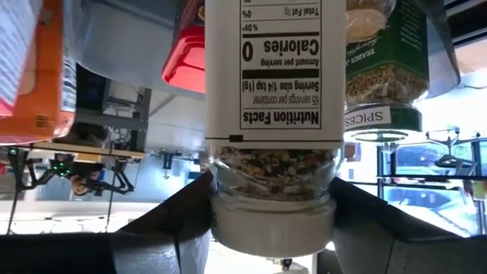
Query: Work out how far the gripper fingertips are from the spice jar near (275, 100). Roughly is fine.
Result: Close to 2 inches.
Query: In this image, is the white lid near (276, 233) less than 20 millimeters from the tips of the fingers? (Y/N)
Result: N.
